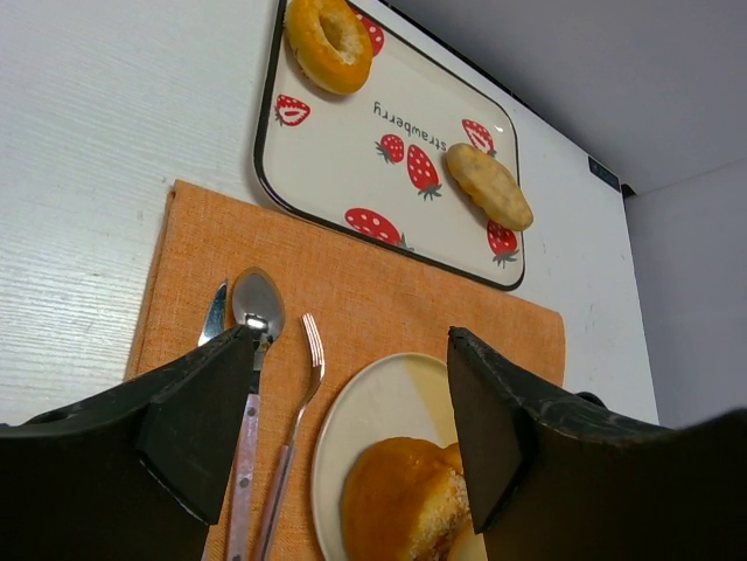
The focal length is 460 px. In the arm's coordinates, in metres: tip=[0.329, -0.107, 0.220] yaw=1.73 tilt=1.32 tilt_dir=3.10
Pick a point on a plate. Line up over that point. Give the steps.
Plate: at (398, 396)
Going straight down, the gripper lands at: (168, 396)
Offset right in the picture ≈ 0.189 m
Offset up in the picture ≈ 0.014 m
Picture right, in the arm's axes = (cos(yaw), sin(yaw)) = (cos(1.73), sin(1.73)) = (-0.159, 0.987)
Picture up, in the arm's axes = (-sin(yaw), cos(yaw)) = (-0.987, -0.159)
Move = offset right × picture right + offset up × picture up = 0.189 × (-0.159, 0.987) + 0.014 × (-0.987, -0.159) = (-0.044, 0.184) m
Target = tip + move = (0.329, -0.107) + (-0.044, 0.184) = (0.285, 0.077) m
Distance to move = √((-0.044)² + 0.184²) = 0.189 m
Lined up already (within 0.02 m)? 0.189 ≥ 0.02, so no
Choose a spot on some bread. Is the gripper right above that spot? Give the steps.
Bread: at (483, 178)
Going straight down, the gripper lands at: (168, 396)
Offset right in the picture ≈ 0.289 m
Offset up in the picture ≈ 0.259 m
Picture right, in the arm's axes = (cos(yaw), sin(yaw)) = (cos(1.73), sin(1.73)) = (-0.159, 0.987)
Picture up, in the arm's axes = (-sin(yaw), cos(yaw)) = (-0.987, -0.159)
Move = offset right × picture right + offset up × picture up = 0.289 × (-0.159, 0.987) + 0.259 × (-0.987, -0.159) = (-0.302, 0.244) m
Target = tip + move = (0.329, -0.107) + (-0.302, 0.244) = (0.027, 0.137) m
Distance to move = √((-0.302)² + 0.244²) = 0.388 m
Lined up (within 0.02 m)? 0.388 ≥ 0.02, so no
